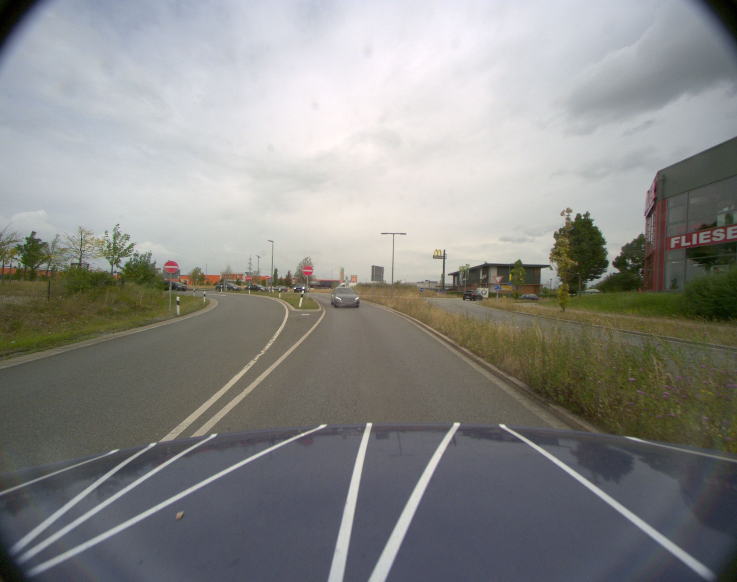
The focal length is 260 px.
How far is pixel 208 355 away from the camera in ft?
21.9

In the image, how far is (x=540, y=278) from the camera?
2737 inches

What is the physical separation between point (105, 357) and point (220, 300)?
72.3ft

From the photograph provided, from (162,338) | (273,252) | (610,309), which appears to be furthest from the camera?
(273,252)

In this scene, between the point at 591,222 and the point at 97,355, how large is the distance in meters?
32.1

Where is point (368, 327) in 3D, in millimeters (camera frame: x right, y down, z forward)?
(-44, 1393, 10853)

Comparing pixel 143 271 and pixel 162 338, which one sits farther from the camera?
pixel 143 271

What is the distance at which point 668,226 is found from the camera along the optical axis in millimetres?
22336

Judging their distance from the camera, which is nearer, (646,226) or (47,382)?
(47,382)

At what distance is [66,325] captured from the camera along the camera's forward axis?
11.4m

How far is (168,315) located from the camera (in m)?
15.1

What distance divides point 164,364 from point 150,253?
3001cm

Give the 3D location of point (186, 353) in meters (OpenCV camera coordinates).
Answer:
(-4.91, 1.60, 6.94)

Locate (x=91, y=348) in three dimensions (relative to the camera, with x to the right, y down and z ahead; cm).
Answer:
(-820, 161, 762)

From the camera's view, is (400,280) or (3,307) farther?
(400,280)

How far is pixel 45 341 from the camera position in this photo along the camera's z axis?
8.15 metres

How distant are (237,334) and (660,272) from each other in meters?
33.1

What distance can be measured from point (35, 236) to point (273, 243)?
27363 mm

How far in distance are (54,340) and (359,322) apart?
412 inches

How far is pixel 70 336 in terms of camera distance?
8.94 m

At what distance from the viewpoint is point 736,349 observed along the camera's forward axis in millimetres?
6742

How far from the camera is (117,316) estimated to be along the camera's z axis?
558 inches

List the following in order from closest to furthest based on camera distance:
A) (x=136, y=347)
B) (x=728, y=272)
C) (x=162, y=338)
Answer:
(x=136, y=347) < (x=162, y=338) < (x=728, y=272)
